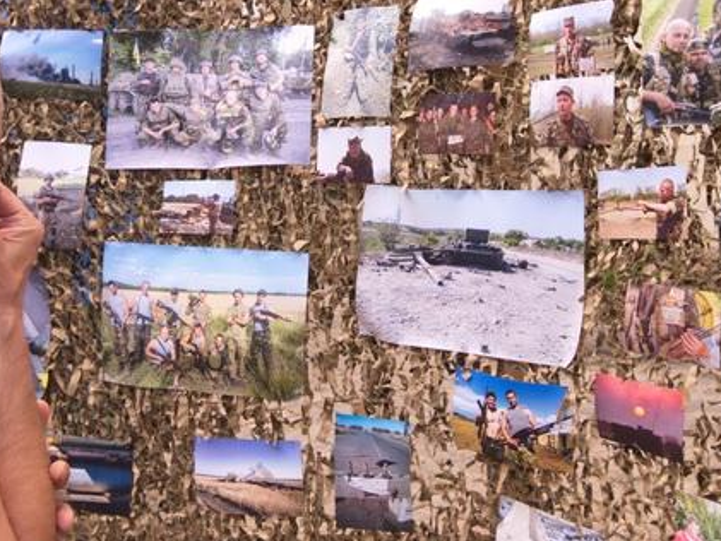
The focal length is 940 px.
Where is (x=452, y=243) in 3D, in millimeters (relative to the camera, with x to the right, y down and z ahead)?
(259, -81, 2730)

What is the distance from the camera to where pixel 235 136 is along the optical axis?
3034 millimetres

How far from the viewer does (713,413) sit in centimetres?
226

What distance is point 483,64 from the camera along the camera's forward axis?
2.63 metres

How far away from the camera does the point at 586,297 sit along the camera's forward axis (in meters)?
2.48

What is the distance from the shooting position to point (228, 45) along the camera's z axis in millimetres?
3023

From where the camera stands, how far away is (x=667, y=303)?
7.58ft

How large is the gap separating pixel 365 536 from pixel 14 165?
1740 mm

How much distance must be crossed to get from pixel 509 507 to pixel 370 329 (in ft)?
2.08

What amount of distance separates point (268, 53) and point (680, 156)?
1.34 meters

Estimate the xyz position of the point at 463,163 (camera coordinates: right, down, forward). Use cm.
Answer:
(29, -31, 270)

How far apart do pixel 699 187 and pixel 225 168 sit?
1479mm

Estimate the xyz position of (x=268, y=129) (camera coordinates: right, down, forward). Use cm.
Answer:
(-30, -46, 300)

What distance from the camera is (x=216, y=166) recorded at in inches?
121

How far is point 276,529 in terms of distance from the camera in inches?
123

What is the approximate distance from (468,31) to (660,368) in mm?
1029

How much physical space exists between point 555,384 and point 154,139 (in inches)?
59.9

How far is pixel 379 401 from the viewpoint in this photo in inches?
115

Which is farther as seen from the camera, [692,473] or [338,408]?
[338,408]

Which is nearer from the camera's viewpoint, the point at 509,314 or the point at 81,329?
the point at 509,314
